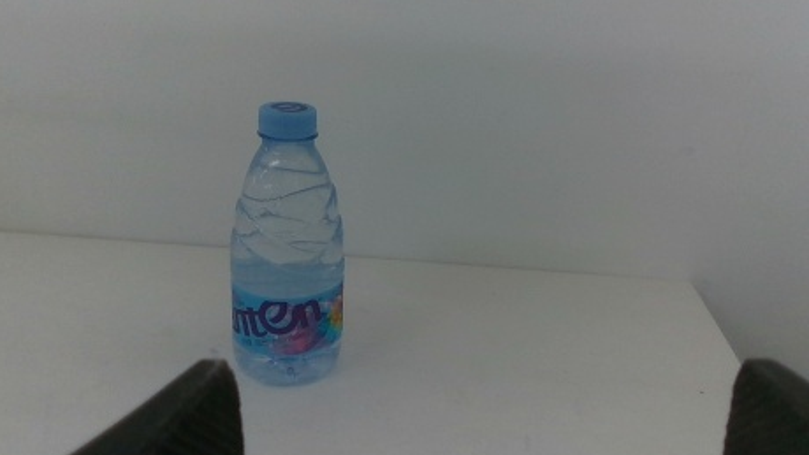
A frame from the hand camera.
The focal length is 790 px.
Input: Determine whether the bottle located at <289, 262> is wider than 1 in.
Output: yes
